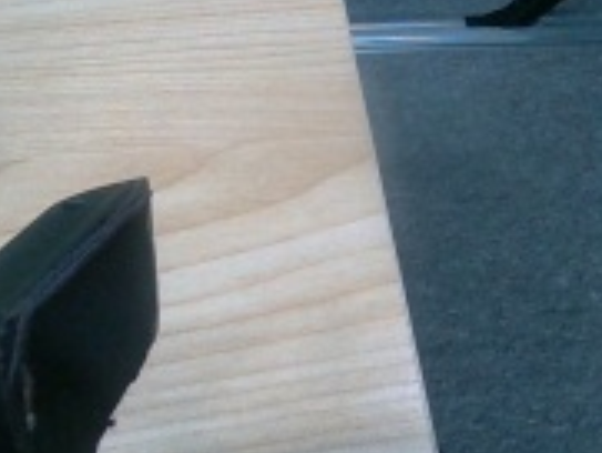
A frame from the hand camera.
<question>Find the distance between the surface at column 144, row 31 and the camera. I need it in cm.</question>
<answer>23.0cm</answer>
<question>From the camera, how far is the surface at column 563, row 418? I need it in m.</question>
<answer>0.778m</answer>
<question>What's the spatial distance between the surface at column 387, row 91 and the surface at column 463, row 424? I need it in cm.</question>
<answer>60.4cm</answer>
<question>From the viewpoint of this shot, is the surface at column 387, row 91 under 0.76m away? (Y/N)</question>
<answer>N</answer>
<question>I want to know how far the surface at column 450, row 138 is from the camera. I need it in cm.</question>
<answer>110.3cm</answer>
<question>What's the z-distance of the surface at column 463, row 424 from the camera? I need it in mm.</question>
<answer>780mm</answer>
